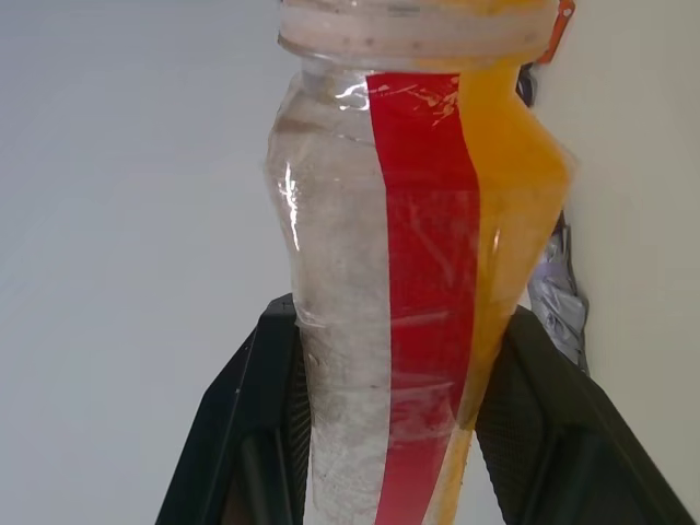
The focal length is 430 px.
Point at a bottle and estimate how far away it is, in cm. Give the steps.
Location: (405, 275)
Edges: (290, 262), (537, 262)
Span in pixels = 537 − 290 = 247 px
Physical span ≈ 3.9 cm
Depth = focal length × physical span ÷ span in pixels = 430 × 3.9 ÷ 247 = 6.8 cm
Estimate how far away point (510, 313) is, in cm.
7.1
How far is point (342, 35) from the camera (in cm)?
5.8
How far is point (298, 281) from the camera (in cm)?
7.0
